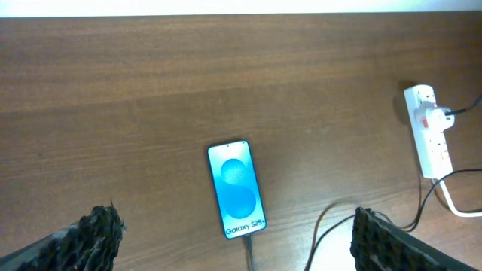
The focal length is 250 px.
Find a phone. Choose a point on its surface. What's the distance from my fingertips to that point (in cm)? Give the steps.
Where the fingertips would meet: at (239, 222), depth ≈ 9.5 cm
Phone: at (242, 211), depth ≈ 41.6 cm
Forward = object depth - fingertip depth = 41.6 - 9.5 = 32.1 cm
Right of the fingertips ≈ 0.2 cm
Down from the fingertips ≈ 9.4 cm
Total distance = √(forward² + right² + down²) = √(32.1² + 0.2² + 9.4²) = 33.4 cm
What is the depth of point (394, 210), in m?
0.510
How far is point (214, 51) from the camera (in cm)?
45.3
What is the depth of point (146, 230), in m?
0.382
